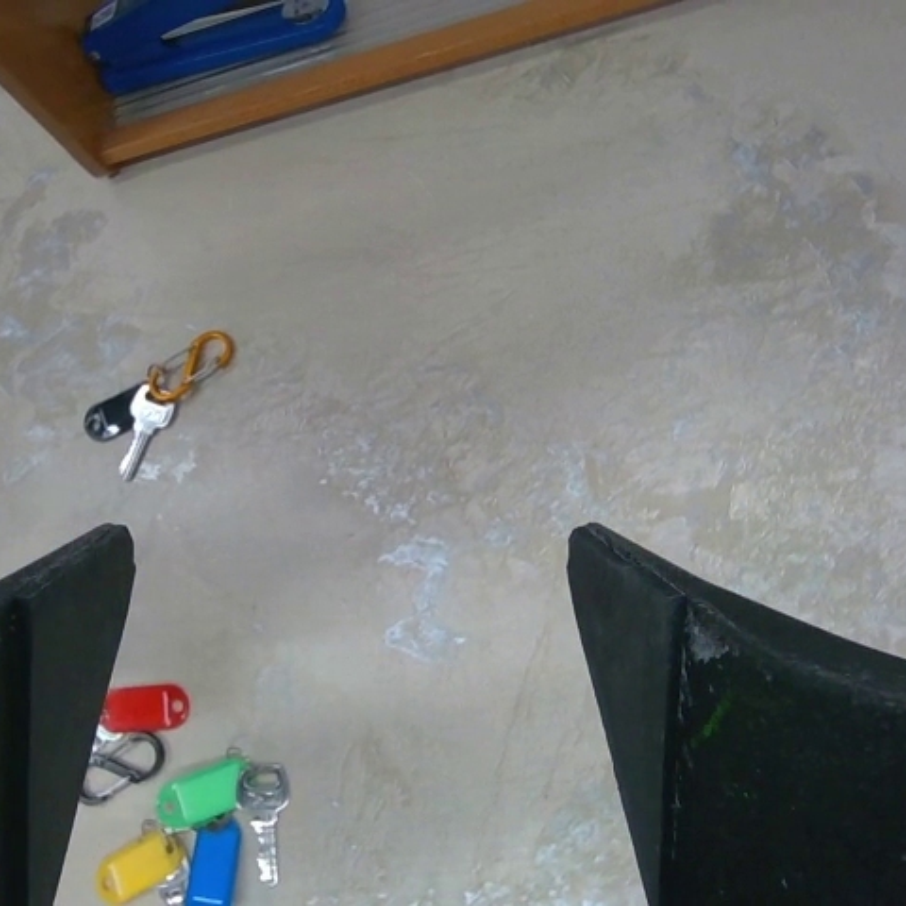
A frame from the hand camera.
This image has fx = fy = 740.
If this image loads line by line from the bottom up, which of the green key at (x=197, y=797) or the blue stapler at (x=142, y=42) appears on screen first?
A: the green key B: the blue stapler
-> A
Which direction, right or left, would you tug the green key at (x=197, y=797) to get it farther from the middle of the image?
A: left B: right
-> A
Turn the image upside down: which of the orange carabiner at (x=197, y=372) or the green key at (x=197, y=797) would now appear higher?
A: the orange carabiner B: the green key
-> B
